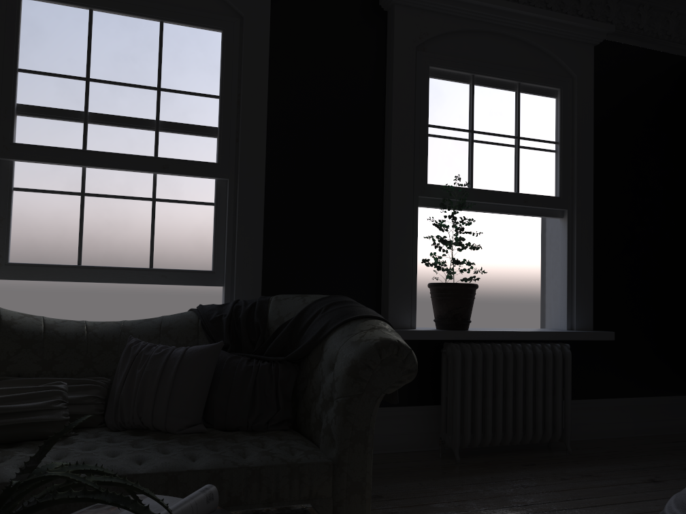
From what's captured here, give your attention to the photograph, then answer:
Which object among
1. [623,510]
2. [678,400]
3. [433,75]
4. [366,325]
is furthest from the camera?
[678,400]

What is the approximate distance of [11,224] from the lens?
3653 mm

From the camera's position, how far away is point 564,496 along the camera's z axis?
137 inches

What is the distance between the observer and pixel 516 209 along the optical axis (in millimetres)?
4864

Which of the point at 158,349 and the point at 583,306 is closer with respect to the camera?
the point at 158,349

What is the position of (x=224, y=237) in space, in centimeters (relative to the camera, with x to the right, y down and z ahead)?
(-79, -13, 406)

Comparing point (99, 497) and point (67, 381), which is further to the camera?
point (67, 381)

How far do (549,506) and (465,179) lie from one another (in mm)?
2430

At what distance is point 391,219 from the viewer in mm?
4396

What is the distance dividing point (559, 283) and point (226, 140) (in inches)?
115

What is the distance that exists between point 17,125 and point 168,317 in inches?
59.4

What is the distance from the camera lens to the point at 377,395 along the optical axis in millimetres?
2628

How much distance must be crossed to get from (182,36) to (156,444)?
8.83ft

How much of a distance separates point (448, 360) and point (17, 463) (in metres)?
2.86

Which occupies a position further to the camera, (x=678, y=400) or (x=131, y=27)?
(x=678, y=400)

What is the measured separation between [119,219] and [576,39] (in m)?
3.89

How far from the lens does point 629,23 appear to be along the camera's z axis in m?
5.38

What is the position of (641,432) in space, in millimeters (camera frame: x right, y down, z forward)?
(2576, 1513, 5180)

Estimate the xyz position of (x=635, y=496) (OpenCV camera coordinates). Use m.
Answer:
(1.72, 1.41, 3.51)

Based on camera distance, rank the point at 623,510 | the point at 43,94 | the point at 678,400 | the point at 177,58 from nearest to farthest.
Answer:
the point at 623,510 < the point at 43,94 < the point at 177,58 < the point at 678,400

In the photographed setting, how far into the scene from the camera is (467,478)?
3785 millimetres

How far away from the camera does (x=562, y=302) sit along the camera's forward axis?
497cm

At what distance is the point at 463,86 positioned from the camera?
4.73 meters
